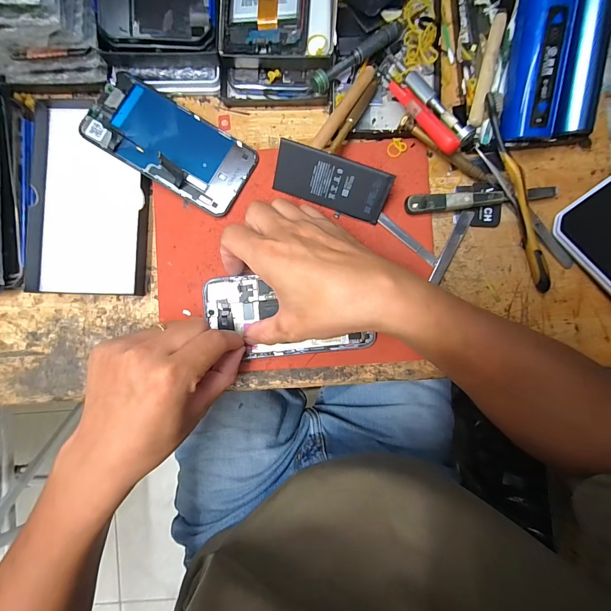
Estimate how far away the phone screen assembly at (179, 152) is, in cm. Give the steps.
Opposite edges: (97, 100), (242, 188)
Physical size across the line of sight: about 15.0 cm
Size in pixels = sqrt((242 - 97)^2 + (188 - 100)^2) = 170 px
Focal length: about 320 px
Distance = focal length * physical size / size in pixels = 320 * 15.0 / 170 = 28.2 cm
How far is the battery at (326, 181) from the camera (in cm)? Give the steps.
Opposite edges: (276, 163), (387, 200)
Physical size across the line of sight: about 10.1 cm
Size in pixels = sqrt((387 - 276)^2 + (200 - 163)^2) = 117 px
Distance = focal length * physical size / size in pixels = 320 * 10.1 / 117 = 27.6 cm
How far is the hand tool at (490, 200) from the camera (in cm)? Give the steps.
Opposite edges: (404, 205), (556, 194)
Physical size across the line of sight: about 13.6 cm
Size in pixels = sqrt((556 - 404)^2 + (205 - 194)^2) = 152 px
Distance = focal length * physical size / size in pixels = 320 * 13.6 / 152 = 28.6 cm
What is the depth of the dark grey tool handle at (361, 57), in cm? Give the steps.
Opposite edges: (310, 90), (401, 23)
Physical size across the line of sight: about 9.8 cm
Size in pixels = sqrt((401 - 310)^2 + (90 - 23)^2) = 113 px
Distance = focal length * physical size / size in pixels = 320 * 9.8 / 113 = 27.8 cm
